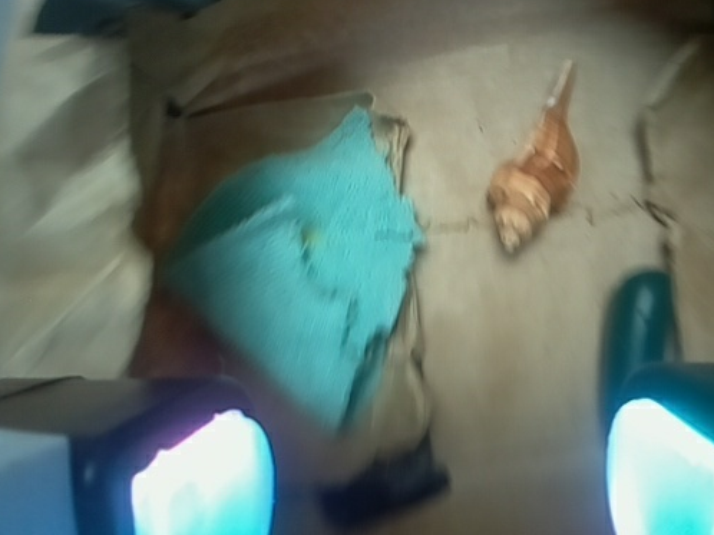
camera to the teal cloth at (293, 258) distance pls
15.9 cm.

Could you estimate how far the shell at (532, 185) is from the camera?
16.7 cm.

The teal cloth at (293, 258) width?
8.0 cm.

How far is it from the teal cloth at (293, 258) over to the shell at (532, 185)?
8.7 cm.

